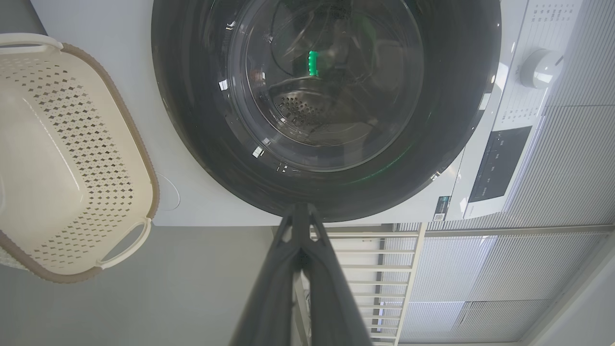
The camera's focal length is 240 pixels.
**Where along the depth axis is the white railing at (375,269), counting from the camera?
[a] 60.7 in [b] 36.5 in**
[a] 60.7 in

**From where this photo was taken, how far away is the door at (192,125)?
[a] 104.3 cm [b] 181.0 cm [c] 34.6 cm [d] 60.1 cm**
[c] 34.6 cm

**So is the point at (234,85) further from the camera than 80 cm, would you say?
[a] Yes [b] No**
[b] No

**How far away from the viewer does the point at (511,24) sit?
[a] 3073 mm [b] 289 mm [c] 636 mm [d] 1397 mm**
[b] 289 mm

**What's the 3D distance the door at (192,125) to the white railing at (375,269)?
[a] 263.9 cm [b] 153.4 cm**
[b] 153.4 cm

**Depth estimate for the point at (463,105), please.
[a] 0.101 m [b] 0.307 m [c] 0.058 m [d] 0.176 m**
[b] 0.307 m

